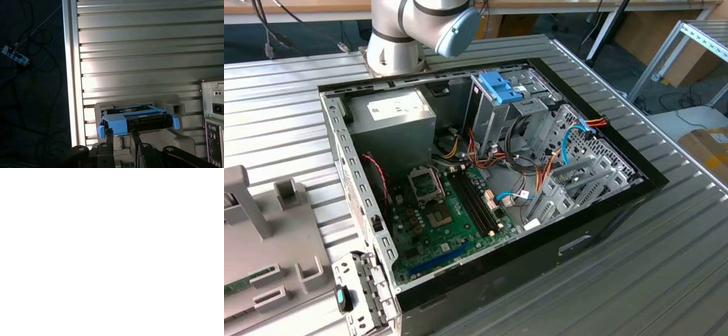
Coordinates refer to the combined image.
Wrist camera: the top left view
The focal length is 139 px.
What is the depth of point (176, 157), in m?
0.098
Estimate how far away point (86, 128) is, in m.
0.351
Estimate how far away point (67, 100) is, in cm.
116.6
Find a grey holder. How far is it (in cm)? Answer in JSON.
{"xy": [182, 138], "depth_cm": 21.7}
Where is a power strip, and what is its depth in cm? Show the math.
Pixel: (15, 56)
Edges: (2, 48), (28, 63)
Size in pixels = sqrt((28 - 2)**2 + (63 - 48)**2) = 30 px
Physical size ~ 24.4 cm
Depth = focal length * physical size / size in pixels = 139 * 24.4 / 30 = 113.1 cm
